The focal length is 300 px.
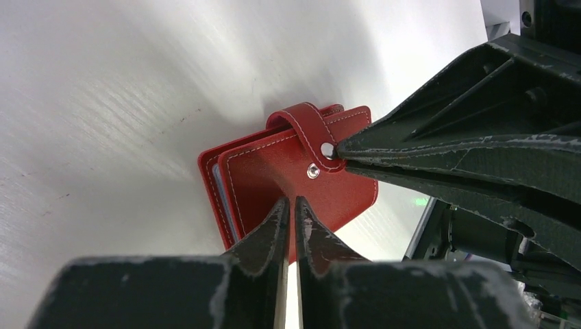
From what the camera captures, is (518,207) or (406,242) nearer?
(518,207)

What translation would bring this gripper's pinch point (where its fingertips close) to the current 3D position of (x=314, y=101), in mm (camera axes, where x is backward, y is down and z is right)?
(-35, -58, 14)

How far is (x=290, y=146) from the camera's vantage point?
0.481 feet

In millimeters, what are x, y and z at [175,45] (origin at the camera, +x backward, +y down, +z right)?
(-127, -52, -52)

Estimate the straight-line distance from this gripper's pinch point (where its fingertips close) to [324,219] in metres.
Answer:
0.031

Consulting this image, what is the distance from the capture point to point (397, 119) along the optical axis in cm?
14.4

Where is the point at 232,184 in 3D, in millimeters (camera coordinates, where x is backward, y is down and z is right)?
(-129, 8, -27)

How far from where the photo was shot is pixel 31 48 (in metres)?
0.097

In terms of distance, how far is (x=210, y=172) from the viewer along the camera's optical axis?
0.441 ft

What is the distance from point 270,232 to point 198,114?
7.1 cm

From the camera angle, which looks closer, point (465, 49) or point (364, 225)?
point (364, 225)

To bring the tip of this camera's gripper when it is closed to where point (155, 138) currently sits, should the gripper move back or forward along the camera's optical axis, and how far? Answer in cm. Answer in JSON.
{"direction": "back", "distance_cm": 2.4}

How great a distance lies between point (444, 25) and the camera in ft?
0.955

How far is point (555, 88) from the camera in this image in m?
0.094

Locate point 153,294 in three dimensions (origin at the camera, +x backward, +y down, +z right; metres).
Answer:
(-0.031, 0.014, -0.015)

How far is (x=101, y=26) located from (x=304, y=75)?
10.3 centimetres

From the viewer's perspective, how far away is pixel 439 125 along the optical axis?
12.2 cm

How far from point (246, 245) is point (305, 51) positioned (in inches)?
5.11

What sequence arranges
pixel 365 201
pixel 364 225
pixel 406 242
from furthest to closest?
pixel 406 242, pixel 364 225, pixel 365 201

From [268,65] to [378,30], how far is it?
4.28 inches

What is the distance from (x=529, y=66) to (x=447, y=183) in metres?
0.049

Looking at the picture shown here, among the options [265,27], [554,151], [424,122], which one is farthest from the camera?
[265,27]

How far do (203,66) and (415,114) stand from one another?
0.102 m

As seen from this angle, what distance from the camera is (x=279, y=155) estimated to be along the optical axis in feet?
0.470

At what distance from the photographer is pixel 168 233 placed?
5.21 inches

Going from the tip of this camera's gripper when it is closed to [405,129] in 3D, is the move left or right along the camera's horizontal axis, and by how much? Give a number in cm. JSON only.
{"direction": "right", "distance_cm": 5.2}

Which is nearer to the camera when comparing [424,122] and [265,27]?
[424,122]
